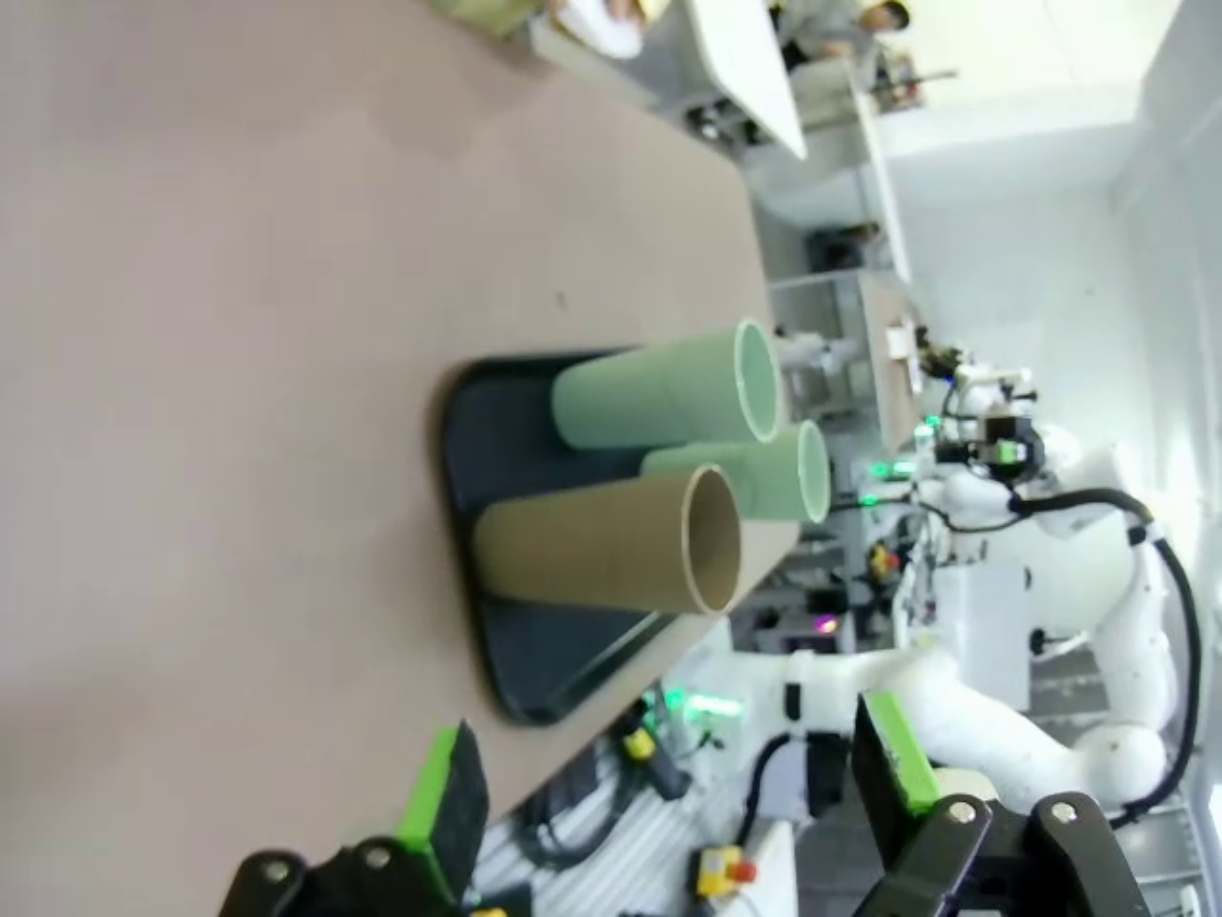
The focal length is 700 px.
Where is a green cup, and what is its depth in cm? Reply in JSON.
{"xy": [711, 386], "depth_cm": 45.7}
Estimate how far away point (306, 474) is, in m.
0.346
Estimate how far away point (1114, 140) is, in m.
2.960
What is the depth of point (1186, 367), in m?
3.275
